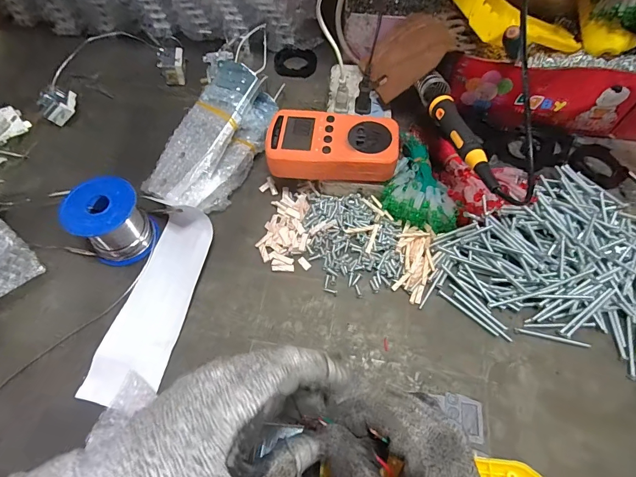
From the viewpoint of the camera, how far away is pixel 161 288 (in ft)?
1.12

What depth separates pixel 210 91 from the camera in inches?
15.86

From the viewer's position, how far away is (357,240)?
0.37 metres

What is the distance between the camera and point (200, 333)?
0.33 meters

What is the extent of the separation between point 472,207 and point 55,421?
1.321ft

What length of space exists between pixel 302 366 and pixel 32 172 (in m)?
0.41

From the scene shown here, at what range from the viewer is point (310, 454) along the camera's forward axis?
0.686 ft

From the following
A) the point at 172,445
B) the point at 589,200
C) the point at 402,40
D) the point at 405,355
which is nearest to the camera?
the point at 172,445

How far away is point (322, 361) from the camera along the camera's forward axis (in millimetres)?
206

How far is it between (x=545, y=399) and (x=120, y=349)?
35.9 cm

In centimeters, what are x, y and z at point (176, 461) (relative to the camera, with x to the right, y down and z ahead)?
(-6.7, 10.5, 17.1)

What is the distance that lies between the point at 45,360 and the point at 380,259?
0.31 metres

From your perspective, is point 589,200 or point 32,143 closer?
point 589,200

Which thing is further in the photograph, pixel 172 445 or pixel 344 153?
pixel 344 153

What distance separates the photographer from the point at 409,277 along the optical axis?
347 mm

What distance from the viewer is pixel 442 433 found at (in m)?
0.20

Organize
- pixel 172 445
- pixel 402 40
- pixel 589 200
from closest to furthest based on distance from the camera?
pixel 172 445 < pixel 589 200 < pixel 402 40

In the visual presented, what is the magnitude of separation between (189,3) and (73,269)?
364mm

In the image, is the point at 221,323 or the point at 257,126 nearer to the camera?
the point at 221,323

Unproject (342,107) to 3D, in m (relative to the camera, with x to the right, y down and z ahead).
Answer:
(0.029, -0.150, 0.418)

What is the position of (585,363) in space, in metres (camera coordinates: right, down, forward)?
(0.229, 0.107, 0.312)

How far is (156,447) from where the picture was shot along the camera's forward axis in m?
0.17

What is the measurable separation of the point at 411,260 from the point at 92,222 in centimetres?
29.0
